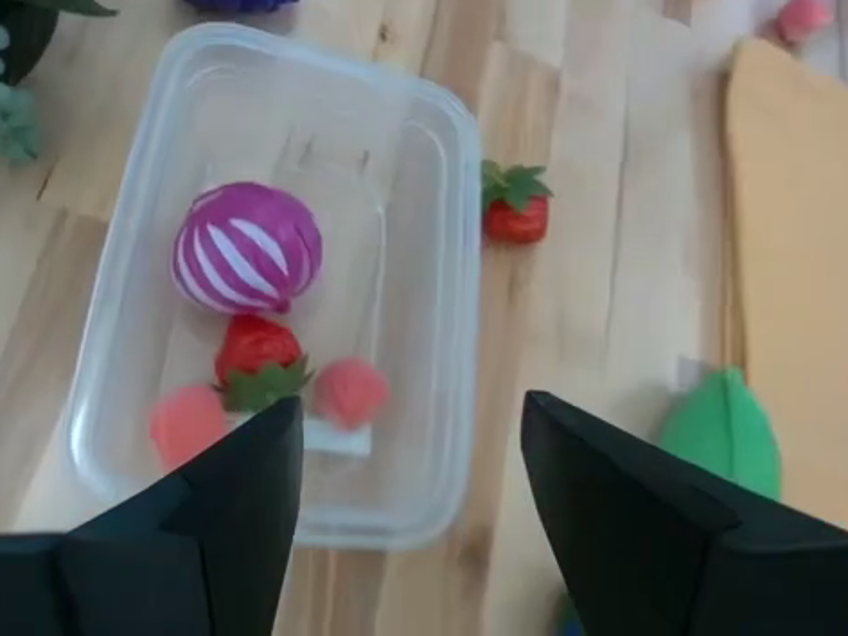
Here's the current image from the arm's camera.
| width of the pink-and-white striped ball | 50 mm |
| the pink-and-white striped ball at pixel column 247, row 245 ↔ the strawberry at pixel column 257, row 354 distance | 38 mm |
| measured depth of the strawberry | 201 mm |
